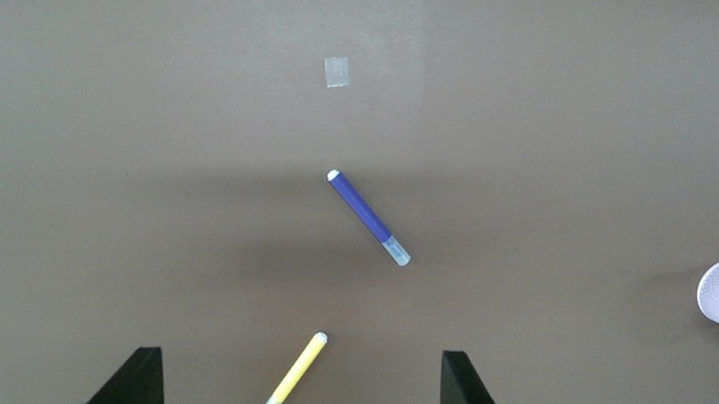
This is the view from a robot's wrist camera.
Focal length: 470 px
Does forward motion of 64cm put the gripper's fingertips on the near side of the point level with the purple pen at (x=369, y=217)? Answer: nope
Which lateral direction increases the gripper's distance from the purple pen at (x=369, y=217)? Answer: left
Picture-wise, does getting the yellow pen at (x=292, y=376) to the purple pen at (x=369, y=217) require moving it down or up? Answer: up
Horizontally in the frame, is the hand to the right or left of the yellow pen at (x=292, y=376)? Answer: right
